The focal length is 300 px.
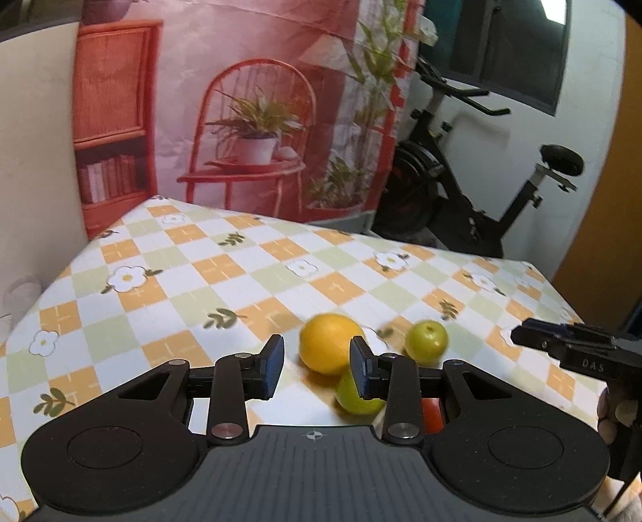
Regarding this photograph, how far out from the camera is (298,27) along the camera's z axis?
2.247 feet

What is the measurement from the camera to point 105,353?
23.8 centimetres

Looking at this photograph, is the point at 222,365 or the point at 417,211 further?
the point at 417,211

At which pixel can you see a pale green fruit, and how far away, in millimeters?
(425, 341), 289 millimeters

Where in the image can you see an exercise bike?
(457,194)

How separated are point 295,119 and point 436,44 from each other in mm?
1289

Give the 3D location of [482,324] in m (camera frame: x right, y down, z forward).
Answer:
(0.241, 0.077, 0.380)

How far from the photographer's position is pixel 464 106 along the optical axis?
4.216 feet

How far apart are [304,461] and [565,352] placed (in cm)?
24.4

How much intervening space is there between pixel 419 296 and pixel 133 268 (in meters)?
0.403

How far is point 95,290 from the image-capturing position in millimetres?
301

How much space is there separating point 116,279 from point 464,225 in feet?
4.248

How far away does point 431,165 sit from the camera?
49.43 inches

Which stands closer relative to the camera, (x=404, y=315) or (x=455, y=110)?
(x=404, y=315)

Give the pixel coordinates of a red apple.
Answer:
(431, 414)

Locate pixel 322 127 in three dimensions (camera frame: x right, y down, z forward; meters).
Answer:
(0.027, -0.512, 0.984)

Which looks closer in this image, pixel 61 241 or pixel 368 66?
pixel 61 241

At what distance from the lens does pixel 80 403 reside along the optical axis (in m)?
0.186

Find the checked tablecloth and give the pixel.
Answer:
[240,289]

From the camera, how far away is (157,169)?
0.686m

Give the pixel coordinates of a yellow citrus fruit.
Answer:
(330,350)

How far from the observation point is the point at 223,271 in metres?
0.386
